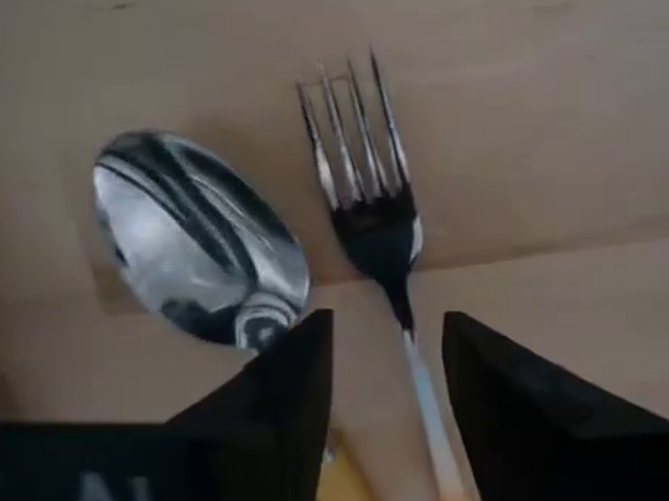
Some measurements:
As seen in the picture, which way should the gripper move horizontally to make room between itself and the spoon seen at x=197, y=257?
Right.
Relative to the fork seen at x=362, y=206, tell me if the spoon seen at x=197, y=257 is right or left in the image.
Left.
